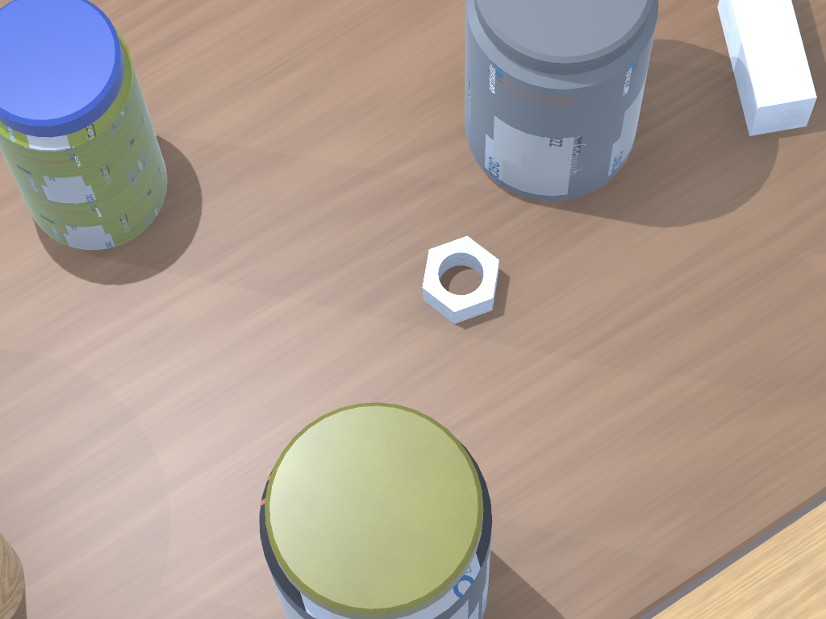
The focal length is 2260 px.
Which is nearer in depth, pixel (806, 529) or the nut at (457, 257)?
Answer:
the nut at (457, 257)
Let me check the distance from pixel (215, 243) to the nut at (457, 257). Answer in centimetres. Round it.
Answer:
11 cm
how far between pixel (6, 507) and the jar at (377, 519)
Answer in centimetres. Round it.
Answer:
23 cm
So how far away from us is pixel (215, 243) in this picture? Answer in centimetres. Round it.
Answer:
104 cm
